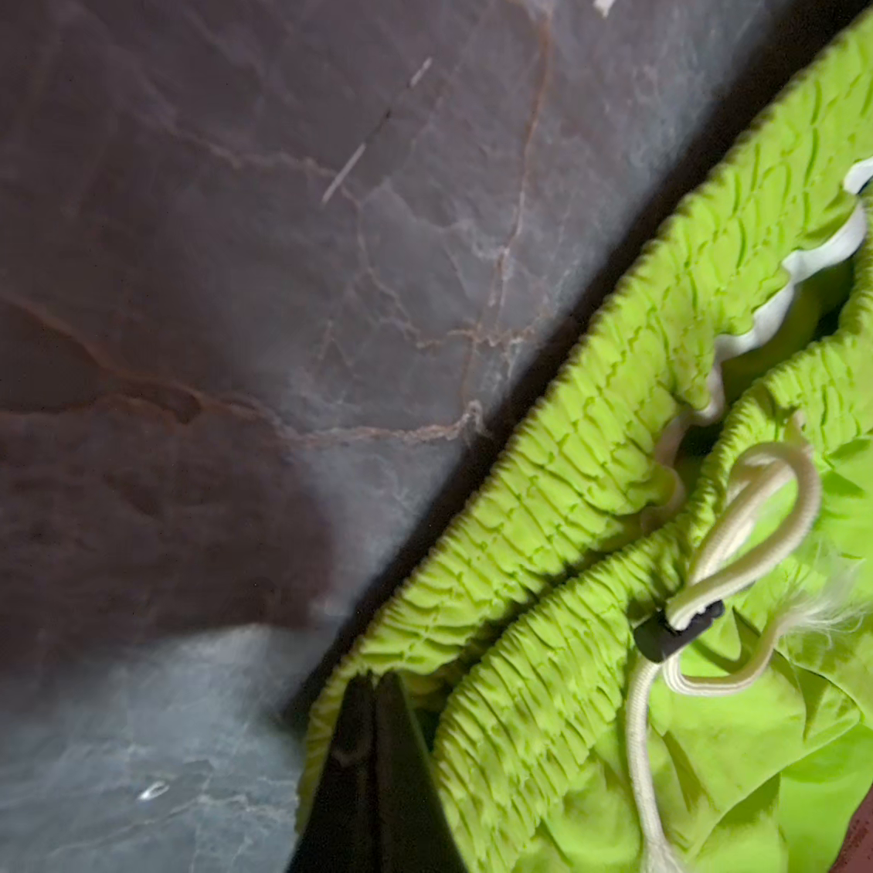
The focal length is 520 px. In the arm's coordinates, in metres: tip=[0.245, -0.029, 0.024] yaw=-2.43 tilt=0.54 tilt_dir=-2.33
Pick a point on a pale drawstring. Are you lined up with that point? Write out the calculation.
Pale drawstring: at (774, 465)
Spot straight below the gripper: (326, 638)
Error right in the picture ≈ 0.100 m
Error up in the picture ≈ 0.024 m
Picture right, in the arm's axes = (cos(yaw), sin(yaw)) = (cos(-2.43), sin(-2.43)) = (-0.757, -0.653)
Picture up, in the arm's axes = (-sin(yaw), cos(yaw)) = (0.653, -0.757)
Move = error right · picture right + error up · picture up = 0.100 · (-0.757, -0.653) + 0.024 · (0.653, -0.757) = (-0.060, -0.083) m
Goal = tip + move = (0.245, -0.029) + (-0.060, -0.083) = (0.185, -0.112) m
Length of the move = √((-0.060)² + (-0.083)²) = 0.102 m
Lined up (within 0.02 m)? 0.102 ≥ 0.02, so no
